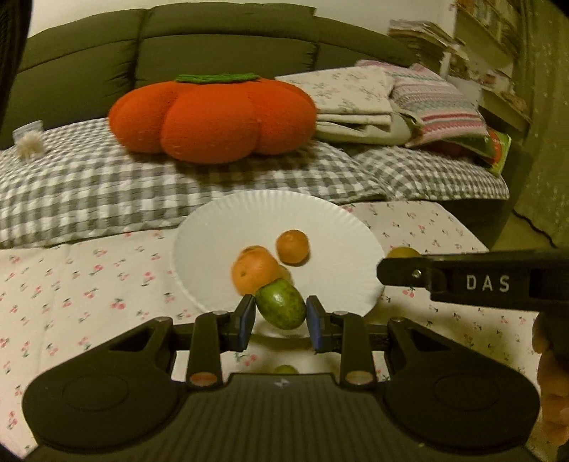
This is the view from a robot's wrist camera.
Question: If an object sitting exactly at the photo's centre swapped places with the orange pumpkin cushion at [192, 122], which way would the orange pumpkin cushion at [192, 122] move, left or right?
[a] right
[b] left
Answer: a

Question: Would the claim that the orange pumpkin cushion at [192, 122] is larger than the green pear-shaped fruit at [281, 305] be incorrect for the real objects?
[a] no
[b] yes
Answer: a

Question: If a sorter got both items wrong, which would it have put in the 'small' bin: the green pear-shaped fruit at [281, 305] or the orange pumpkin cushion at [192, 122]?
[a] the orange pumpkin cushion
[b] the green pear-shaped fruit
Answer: a

